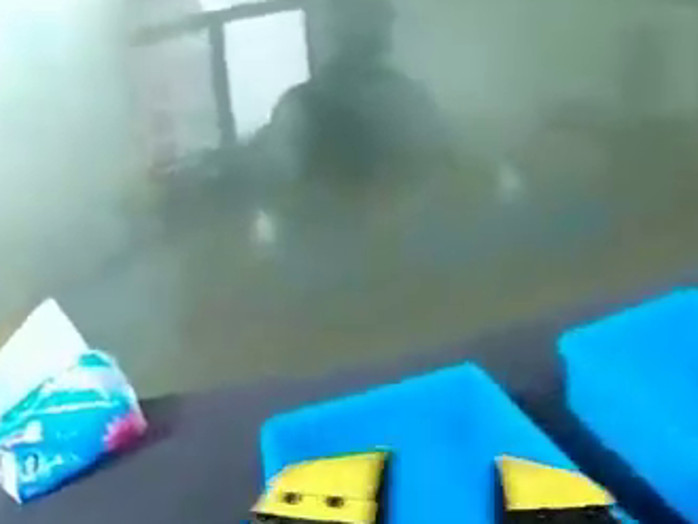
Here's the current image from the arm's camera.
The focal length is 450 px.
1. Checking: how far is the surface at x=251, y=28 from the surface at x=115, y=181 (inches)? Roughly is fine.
Roughly 6 in
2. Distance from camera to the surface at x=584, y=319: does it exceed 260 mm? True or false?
True
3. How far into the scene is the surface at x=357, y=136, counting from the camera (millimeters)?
Roughly 331 mm
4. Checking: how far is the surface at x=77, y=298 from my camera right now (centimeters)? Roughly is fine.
Roughly 34 cm
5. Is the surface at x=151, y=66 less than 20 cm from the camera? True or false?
False
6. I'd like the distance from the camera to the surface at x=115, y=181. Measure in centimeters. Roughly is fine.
Roughly 32 cm
